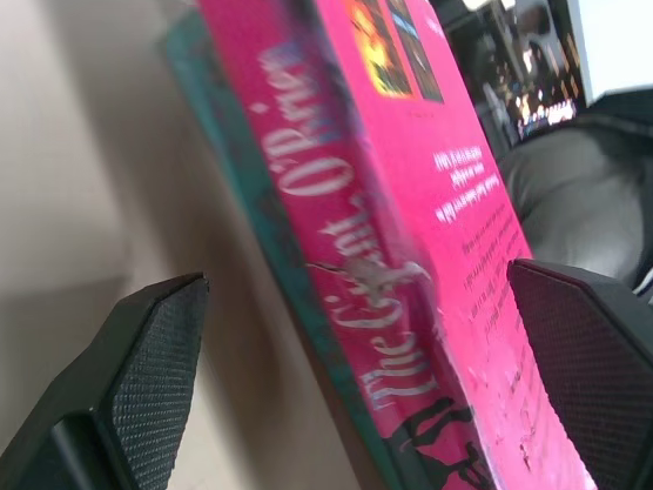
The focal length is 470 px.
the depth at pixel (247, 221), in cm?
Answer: Pixel (247, 221) sits about 15.9 centimetres away.
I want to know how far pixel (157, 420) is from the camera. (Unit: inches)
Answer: 3.0 inches.
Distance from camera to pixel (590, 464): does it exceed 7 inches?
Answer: No.
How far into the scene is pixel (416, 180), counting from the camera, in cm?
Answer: I'd estimate 12.3 centimetres.
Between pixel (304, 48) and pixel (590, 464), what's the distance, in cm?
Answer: roughly 9.4 centimetres
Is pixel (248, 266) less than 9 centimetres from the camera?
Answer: No.
